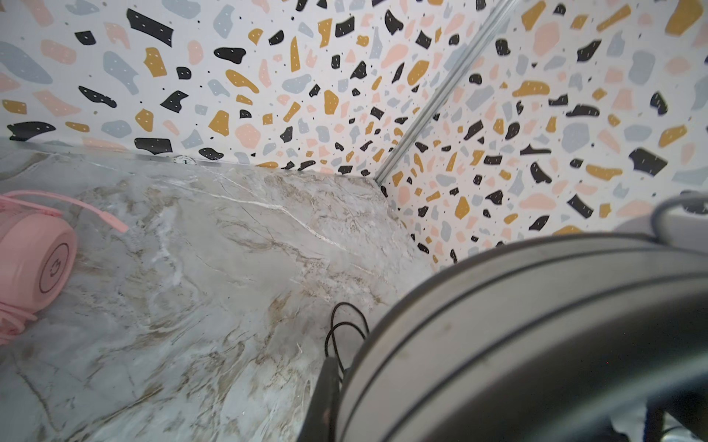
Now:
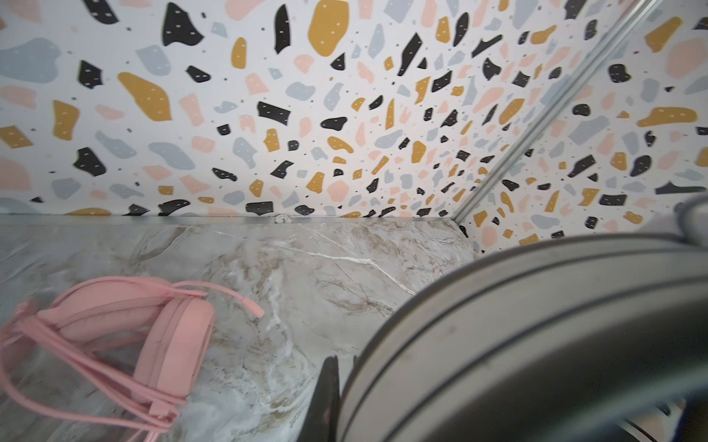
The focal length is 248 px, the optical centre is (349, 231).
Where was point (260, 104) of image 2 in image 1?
[131, 12]
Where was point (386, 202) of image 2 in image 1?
[304, 154]
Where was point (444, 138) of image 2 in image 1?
[355, 91]
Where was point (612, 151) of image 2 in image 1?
[494, 117]
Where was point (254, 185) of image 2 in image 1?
[142, 116]
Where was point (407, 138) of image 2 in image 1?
[317, 85]
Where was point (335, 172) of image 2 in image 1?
[242, 114]
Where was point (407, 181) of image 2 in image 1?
[323, 134]
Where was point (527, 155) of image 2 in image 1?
[435, 119]
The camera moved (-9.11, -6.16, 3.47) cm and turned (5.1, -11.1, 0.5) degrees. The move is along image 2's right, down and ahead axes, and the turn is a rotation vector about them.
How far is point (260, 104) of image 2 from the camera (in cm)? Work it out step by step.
In image 1: (131, 12)
Lens distortion: small, but non-square pixels can throw off triangulation
Estimated depth ≈ 37.9 cm
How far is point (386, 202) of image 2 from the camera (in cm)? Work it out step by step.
In image 1: (304, 154)
Lens distortion: small
With the camera's turn undone = (304, 154) rotated by (-5.1, 11.1, -0.5) degrees = (352, 179)
Shift in x = 352 − 386 = -34 px
Pixels from centre = 352 − 349 = 3 px
Depth = (focal length × move right − pixels from centre × move ahead) / shift = (248 × (-9.11) − 3 × 3.47) / (-34) = (-2259.28 − 10.41) / (-34) = -2269.69 / (-34) = 66.8 cm
